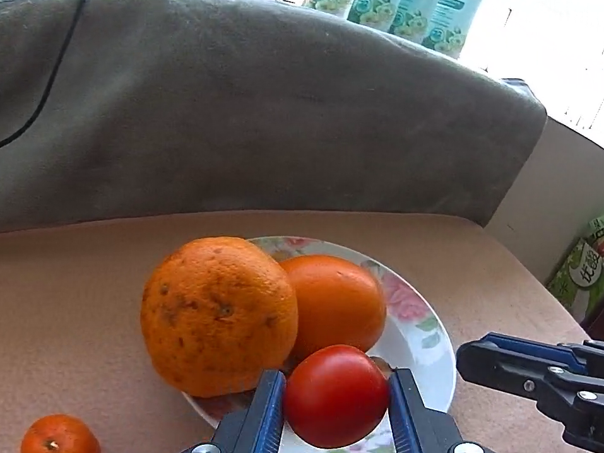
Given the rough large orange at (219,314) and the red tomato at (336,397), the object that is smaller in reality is the red tomato.
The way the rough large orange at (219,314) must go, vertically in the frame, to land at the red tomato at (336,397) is down.
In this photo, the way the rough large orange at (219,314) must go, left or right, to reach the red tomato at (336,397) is right.
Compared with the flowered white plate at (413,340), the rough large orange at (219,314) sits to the left in the photo.
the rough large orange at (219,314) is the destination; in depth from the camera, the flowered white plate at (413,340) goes closer
